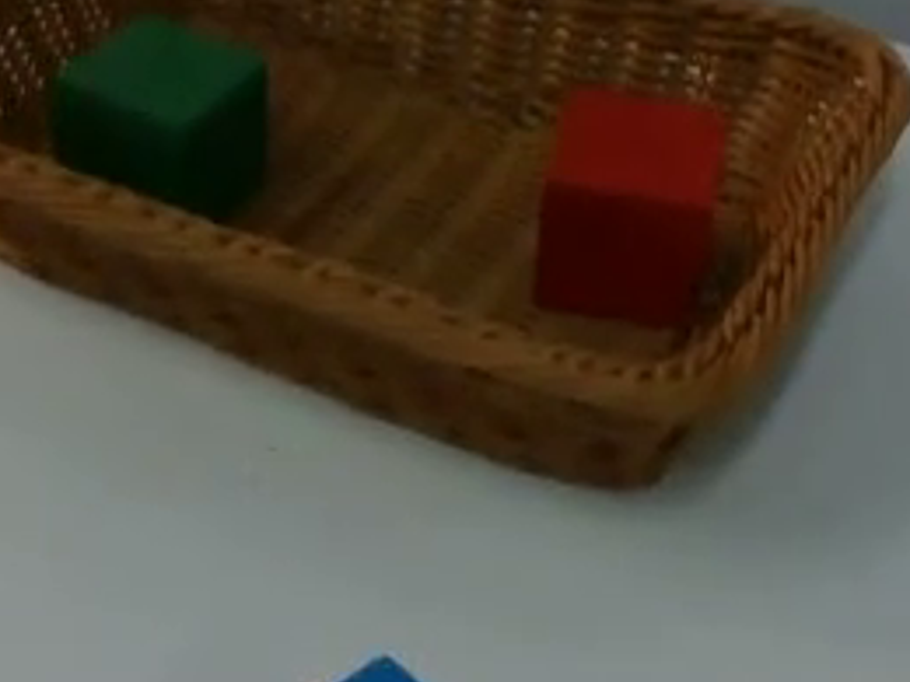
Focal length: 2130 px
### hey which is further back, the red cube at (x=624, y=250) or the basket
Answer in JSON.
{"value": "basket"}

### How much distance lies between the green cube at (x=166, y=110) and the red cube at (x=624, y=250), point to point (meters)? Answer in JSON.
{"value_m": 0.144}

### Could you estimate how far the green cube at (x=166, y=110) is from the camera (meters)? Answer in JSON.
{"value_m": 0.646}

